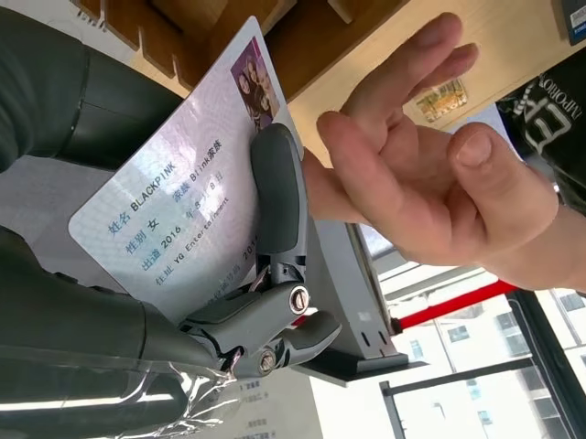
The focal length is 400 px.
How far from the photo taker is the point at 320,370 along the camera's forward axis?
1.09 m

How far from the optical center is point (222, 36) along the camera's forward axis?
25.4 cm

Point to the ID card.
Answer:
(184, 210)

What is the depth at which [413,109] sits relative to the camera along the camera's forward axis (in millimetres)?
499

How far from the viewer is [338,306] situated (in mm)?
1145
